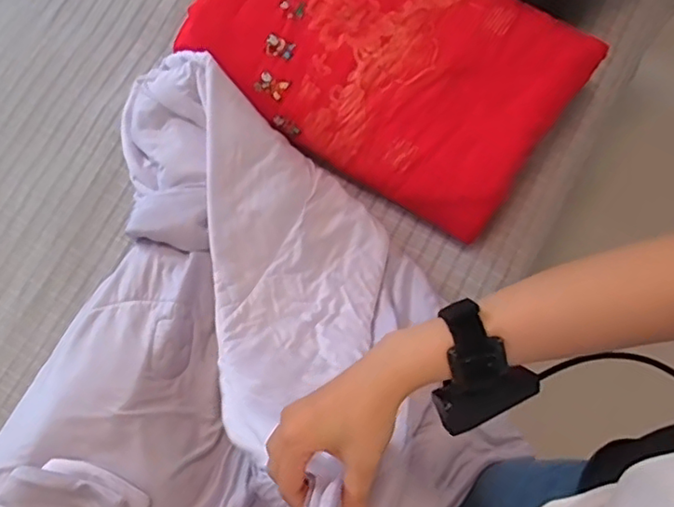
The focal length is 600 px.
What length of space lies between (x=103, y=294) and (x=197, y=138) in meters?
0.27

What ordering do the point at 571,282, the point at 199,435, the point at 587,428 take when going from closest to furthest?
the point at 571,282 → the point at 199,435 → the point at 587,428

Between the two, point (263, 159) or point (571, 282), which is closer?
point (571, 282)

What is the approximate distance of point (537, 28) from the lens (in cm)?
93.4

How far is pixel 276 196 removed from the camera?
85.7cm

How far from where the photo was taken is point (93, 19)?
1022 millimetres

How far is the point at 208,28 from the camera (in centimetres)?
93.4

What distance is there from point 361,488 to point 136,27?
2.997ft

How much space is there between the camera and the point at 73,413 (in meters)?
0.75

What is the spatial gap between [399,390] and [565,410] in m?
0.75

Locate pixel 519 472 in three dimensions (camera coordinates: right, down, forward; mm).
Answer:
(220, 268, 744)

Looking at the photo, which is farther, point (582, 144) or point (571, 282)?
point (582, 144)

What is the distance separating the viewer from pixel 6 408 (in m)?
0.82

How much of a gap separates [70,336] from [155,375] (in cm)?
14.7

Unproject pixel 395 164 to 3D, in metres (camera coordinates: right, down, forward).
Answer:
(0.081, -0.128, 0.899)

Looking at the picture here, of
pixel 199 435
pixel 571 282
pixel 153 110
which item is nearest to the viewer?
pixel 571 282

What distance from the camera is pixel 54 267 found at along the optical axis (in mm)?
901

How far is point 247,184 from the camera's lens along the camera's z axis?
841mm

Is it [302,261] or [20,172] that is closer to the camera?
[302,261]

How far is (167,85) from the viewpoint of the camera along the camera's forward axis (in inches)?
34.97

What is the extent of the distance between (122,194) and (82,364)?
294 millimetres

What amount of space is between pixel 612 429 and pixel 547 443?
0.10 meters

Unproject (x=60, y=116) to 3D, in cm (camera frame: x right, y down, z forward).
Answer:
(-46.0, -22.7, 96.7)
